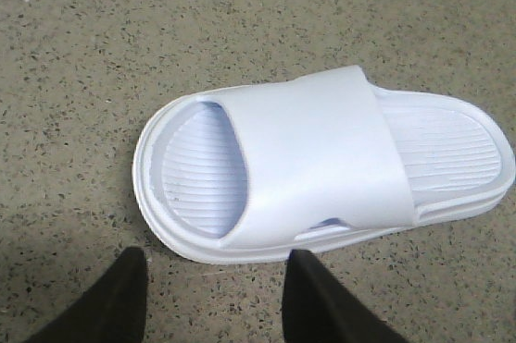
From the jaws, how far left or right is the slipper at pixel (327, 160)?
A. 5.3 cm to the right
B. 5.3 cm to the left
A.

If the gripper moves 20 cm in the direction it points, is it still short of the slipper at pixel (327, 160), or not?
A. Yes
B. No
B.

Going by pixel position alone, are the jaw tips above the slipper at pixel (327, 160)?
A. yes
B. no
B.

